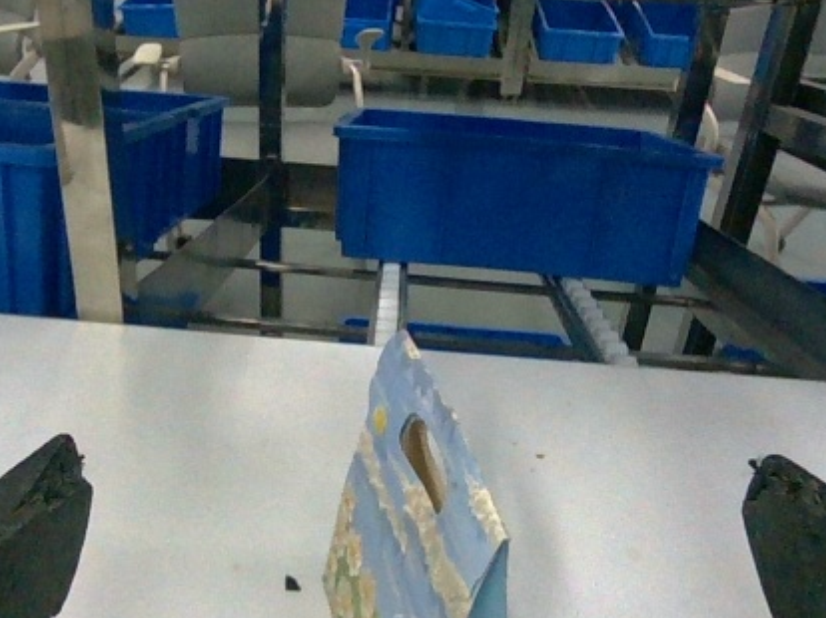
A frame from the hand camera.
From the wrist cam's point of view, where is the flower gift bag relative to the gripper's aim, horizontally and vertically (centimetres)? Reply in plain English.
Answer: Roughly 1.7cm right and 18.1cm down.
Measured only along the gripper's pointing direction, how far away from the fingertips is the flower gift bag (centimetres)? Reply in plain English.
Answer: 13.5cm ahead.
